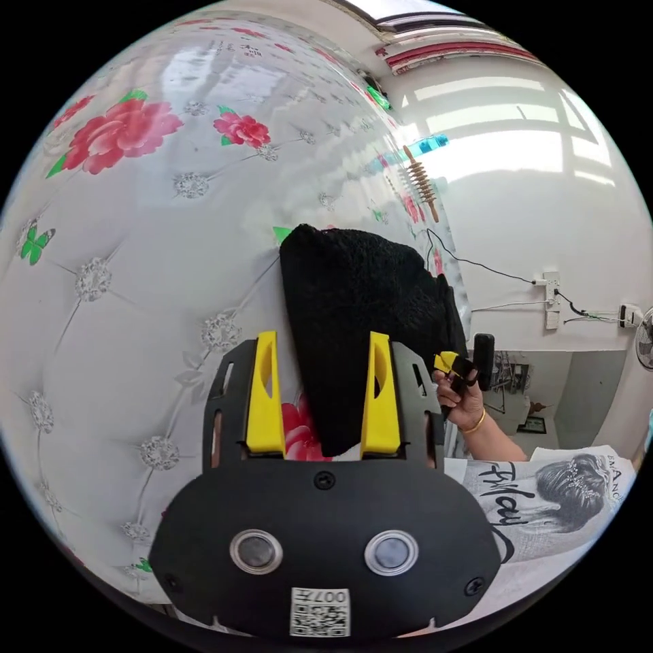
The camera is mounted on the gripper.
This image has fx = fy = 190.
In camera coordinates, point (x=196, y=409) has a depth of 125 millimetres.
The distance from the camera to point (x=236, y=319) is 154 millimetres.
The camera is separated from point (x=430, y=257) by 641 millimetres.
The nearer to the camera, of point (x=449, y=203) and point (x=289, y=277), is point (x=289, y=277).
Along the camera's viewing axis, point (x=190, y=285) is 125 millimetres out.
